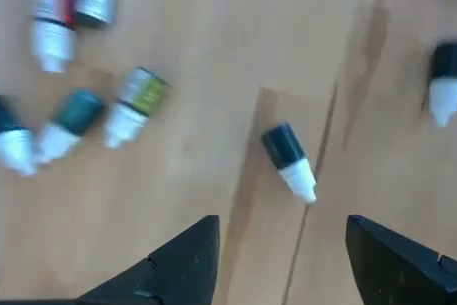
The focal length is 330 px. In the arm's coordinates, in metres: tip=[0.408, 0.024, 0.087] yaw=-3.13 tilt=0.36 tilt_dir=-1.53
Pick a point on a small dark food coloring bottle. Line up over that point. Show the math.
Small dark food coloring bottle: at (284, 149)
Where the gripper would land: (279, 208)
Offset right in the image ≈ 0.002 m
Offset up in the image ≈ 0.035 m
Image right, in the arm's axes = (cos(yaw), sin(yaw)) = (cos(-3.13), sin(-3.13)) = (-1.000, -0.012)
Image up, in the arm's axes = (-sin(yaw), cos(yaw)) = (0.012, -1.000)
Move = offset right · image right + offset up · image up = 0.002 · (-1.000, -0.012) + 0.035 · (0.012, -1.000) = (-0.002, -0.035) m
New position = tip + move = (0.408, 0.024) + (-0.002, -0.035) = (0.406, -0.011) m
Length of the move = √((-0.002)² + (-0.035)²) = 0.035 m
Lined up before the move (within 0.02 m)? 0.035 ≥ 0.02, so no
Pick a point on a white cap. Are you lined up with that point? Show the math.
White cap: at (57, 140)
Where the gripper would land: (279, 208)
Offset right in the image ≈ -0.124 m
Offset up in the image ≈ 0.039 m
Image right, in the arm's axes = (cos(yaw), sin(yaw)) = (cos(-3.13), sin(-3.13)) = (-1.000, -0.012)
Image up, in the arm's axes = (-sin(yaw), cos(yaw)) = (0.012, -1.000)
Move = offset right · image right + offset up · image up = -0.124 · (-1.000, -0.012) + 0.039 · (0.012, -1.000) = (0.124, -0.038) m
New position = tip + move = (0.408, 0.024) + (0.124, -0.038) = (0.532, -0.014) m
Length of the move = √(0.124² + (-0.038)²) = 0.130 m
Lined up (within 0.02 m)? 0.130 ≥ 0.02, so no
